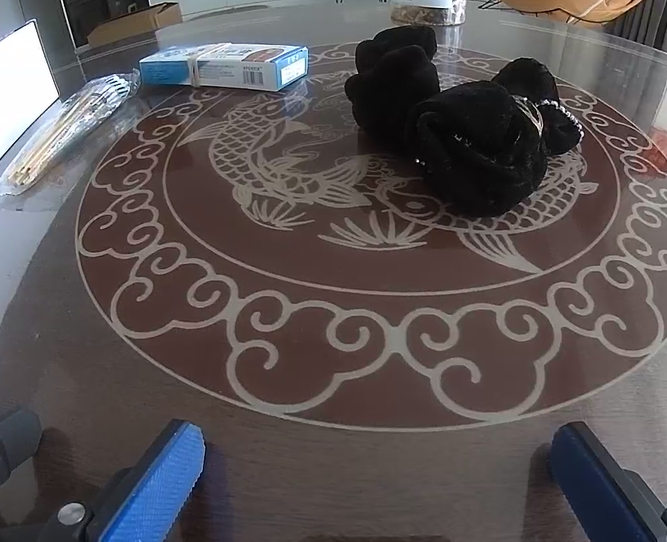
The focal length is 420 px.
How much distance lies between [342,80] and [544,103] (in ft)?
0.49

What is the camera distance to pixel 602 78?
291 millimetres

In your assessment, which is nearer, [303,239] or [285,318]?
[285,318]

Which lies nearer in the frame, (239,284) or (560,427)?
(560,427)

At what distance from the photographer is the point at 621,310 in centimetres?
13.2

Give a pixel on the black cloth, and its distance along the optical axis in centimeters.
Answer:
[455, 126], 15.8 centimeters

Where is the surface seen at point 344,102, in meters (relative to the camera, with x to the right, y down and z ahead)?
(0.006, -0.108, 0.249)

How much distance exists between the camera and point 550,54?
12.80 inches

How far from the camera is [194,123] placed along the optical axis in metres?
0.25

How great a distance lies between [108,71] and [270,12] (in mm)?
214

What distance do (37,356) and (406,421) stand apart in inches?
5.94

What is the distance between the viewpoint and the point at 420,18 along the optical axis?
373 millimetres

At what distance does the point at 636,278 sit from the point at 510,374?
0.08m

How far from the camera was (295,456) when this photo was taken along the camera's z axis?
11.1cm

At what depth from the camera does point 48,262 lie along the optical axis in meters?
0.18

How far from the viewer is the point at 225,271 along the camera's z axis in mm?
160

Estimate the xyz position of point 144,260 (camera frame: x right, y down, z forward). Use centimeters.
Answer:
(-8.3, -0.6, 16.9)

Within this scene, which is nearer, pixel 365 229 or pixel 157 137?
pixel 365 229
